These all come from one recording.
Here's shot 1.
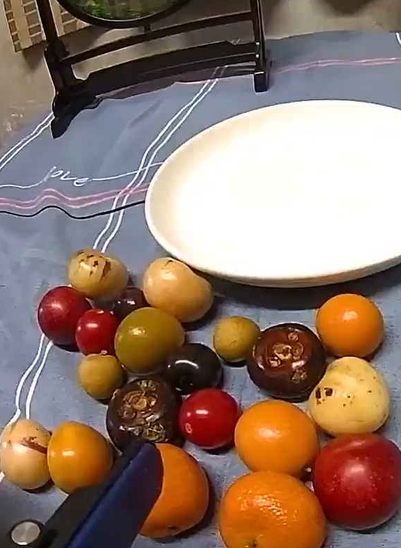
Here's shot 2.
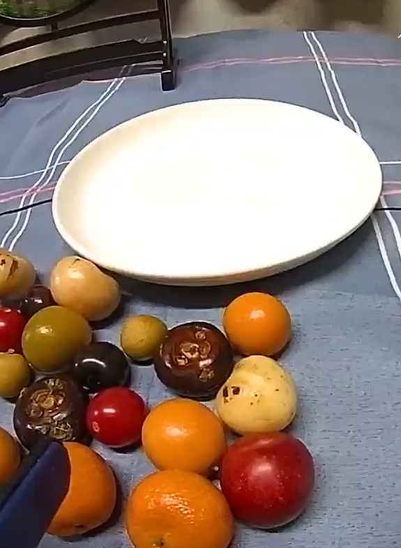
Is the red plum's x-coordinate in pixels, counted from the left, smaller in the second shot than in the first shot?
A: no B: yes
B: yes
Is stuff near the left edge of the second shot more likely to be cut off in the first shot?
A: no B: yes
A: no
